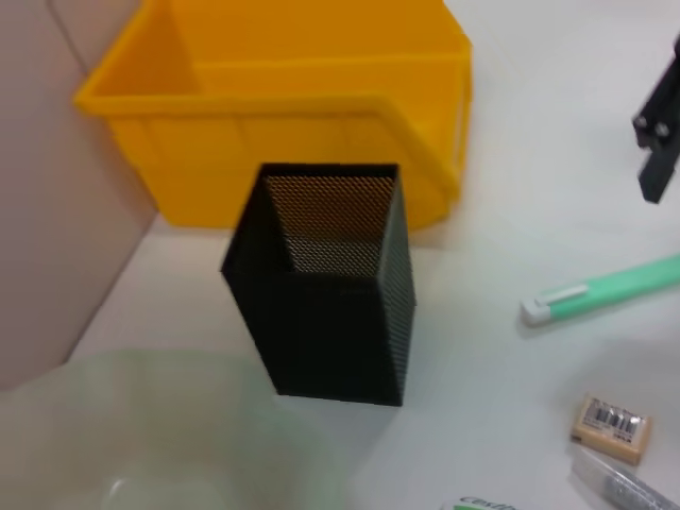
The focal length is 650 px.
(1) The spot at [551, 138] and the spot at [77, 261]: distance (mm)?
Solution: 334 mm
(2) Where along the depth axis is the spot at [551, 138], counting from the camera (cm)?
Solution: 46.6 cm
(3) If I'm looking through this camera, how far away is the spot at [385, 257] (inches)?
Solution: 10.9 in
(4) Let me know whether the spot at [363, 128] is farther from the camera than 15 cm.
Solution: yes
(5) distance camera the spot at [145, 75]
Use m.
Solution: 0.430 m
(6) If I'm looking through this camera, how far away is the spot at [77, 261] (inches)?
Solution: 16.0 in
